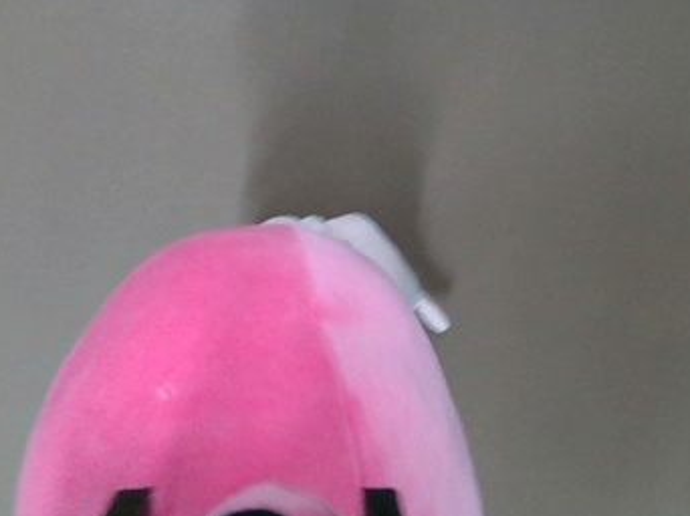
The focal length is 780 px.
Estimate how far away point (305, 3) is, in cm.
51.1
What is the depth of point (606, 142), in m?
0.547
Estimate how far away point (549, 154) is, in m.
0.549
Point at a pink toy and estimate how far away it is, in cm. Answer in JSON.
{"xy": [257, 381], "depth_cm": 16.8}
